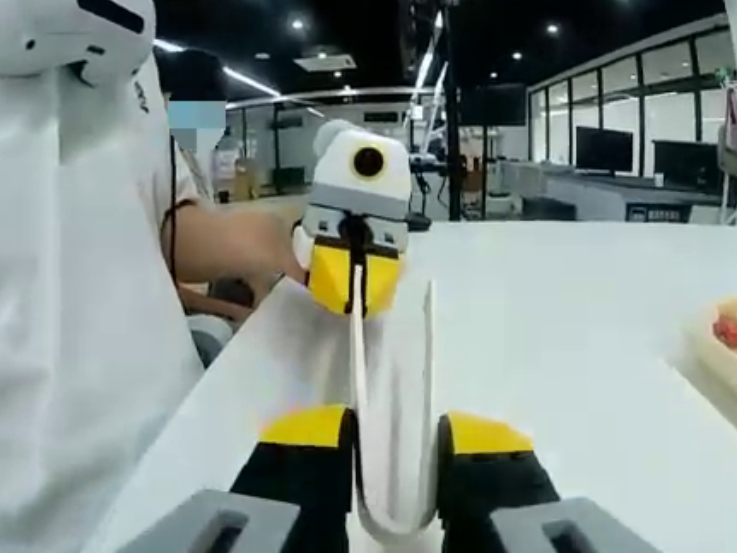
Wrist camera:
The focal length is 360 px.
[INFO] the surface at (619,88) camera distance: 3.38 m
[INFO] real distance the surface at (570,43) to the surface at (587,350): 5.06 m
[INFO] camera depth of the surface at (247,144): 5.31 m
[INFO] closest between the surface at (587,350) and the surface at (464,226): The surface at (587,350)
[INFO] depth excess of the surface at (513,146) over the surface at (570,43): 1.52 m
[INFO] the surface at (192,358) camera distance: 0.26 m
